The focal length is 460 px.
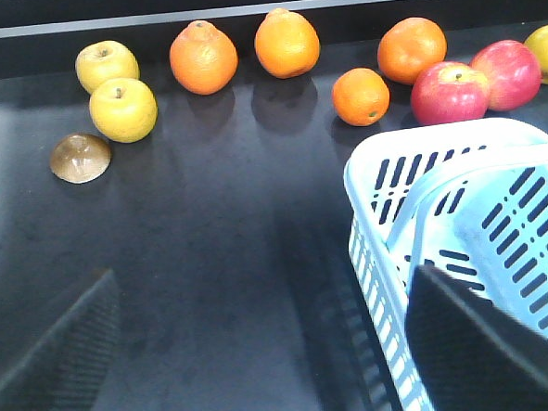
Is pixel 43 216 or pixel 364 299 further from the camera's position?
pixel 43 216

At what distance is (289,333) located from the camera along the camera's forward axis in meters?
0.465

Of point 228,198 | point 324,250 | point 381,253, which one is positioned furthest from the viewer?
point 228,198

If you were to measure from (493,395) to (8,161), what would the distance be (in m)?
0.624

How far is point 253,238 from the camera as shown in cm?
52.6

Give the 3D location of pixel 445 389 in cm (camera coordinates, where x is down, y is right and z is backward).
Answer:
(3.9, 3.7, -10.2)

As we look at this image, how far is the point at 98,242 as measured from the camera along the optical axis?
1.692ft

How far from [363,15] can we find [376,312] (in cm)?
47.9

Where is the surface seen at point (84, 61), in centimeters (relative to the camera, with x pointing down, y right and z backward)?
(-19.0, -24.9, -59.9)

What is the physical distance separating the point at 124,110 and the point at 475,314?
0.531m

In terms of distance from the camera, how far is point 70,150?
1.832ft

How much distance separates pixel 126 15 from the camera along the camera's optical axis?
734mm

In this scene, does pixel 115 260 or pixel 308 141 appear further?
pixel 308 141

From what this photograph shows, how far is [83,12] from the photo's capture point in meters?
0.717

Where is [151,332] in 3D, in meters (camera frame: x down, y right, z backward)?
(0.125, -0.120, -0.460)

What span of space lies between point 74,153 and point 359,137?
36.5cm

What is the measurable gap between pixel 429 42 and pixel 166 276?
460 millimetres

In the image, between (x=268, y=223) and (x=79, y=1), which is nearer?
(x=268, y=223)

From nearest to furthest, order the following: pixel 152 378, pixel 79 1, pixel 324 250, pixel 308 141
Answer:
pixel 152 378 → pixel 324 250 → pixel 308 141 → pixel 79 1

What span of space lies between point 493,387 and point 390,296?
262mm

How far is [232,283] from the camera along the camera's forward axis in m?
0.493

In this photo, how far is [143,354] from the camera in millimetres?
448

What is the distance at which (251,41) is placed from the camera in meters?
0.708
